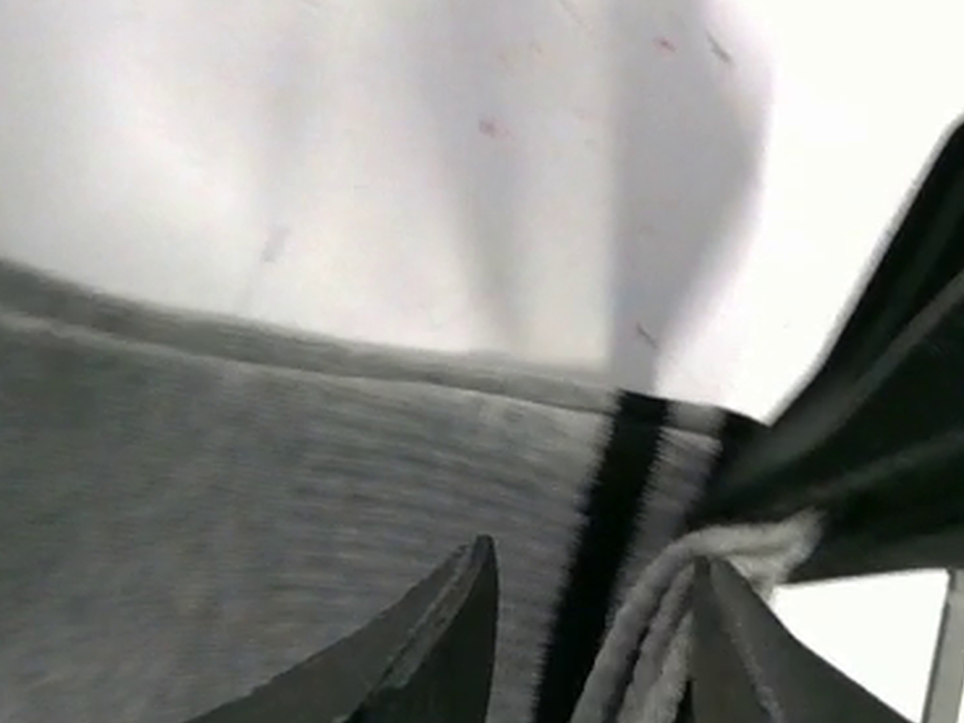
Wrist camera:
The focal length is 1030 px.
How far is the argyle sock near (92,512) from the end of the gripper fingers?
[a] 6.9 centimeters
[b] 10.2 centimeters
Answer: a
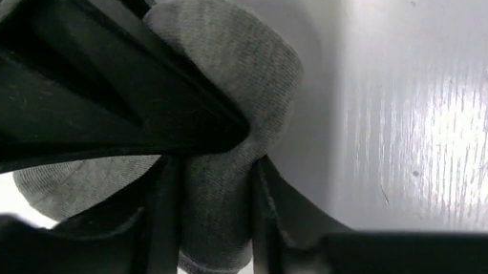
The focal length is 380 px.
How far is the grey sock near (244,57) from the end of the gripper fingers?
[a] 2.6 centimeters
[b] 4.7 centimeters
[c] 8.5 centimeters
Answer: b
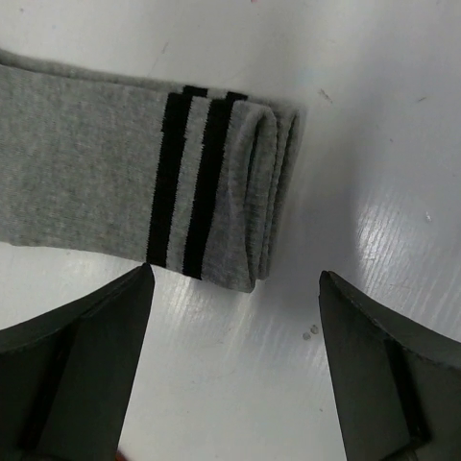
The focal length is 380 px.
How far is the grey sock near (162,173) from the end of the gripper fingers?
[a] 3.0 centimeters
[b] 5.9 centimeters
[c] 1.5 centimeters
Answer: b
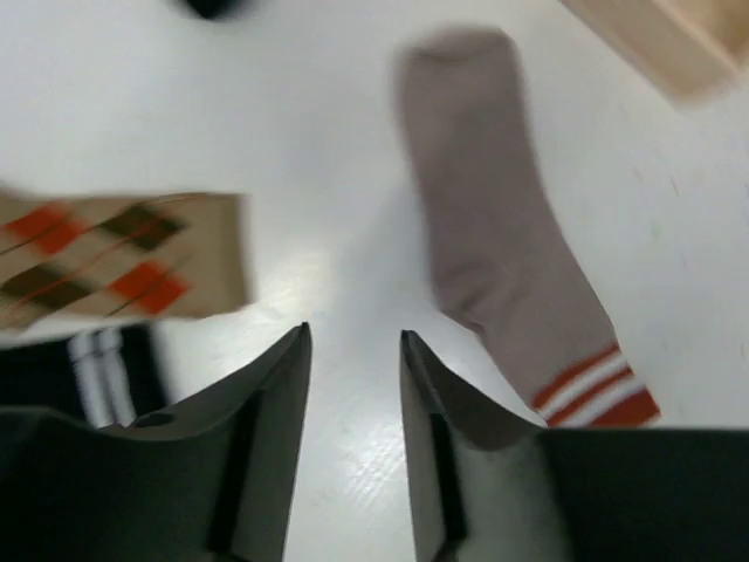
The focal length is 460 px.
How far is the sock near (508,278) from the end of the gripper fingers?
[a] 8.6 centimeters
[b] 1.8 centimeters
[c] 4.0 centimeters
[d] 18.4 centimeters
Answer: d
